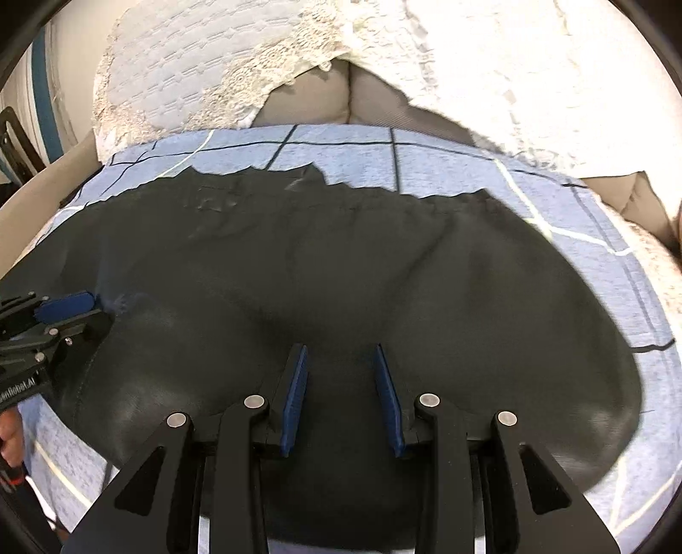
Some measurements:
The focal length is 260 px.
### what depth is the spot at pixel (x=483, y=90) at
It's about 0.289 metres away.

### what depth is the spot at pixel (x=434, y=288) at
It's about 0.154 metres away.

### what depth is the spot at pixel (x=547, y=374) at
It's about 0.103 metres away.

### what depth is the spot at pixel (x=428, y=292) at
It's about 0.152 metres away.

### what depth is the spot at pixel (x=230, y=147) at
It's about 0.353 metres away.

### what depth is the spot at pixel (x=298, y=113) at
It's about 0.388 metres away.

